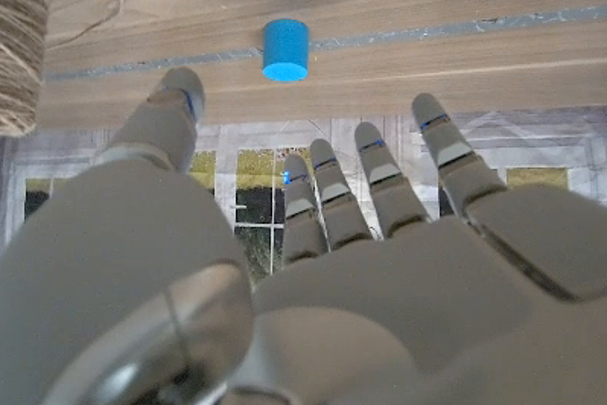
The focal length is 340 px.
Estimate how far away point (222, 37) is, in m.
0.31
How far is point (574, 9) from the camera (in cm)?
25.2
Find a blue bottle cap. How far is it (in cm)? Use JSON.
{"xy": [286, 51], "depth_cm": 27.9}
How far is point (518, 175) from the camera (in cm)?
48.6
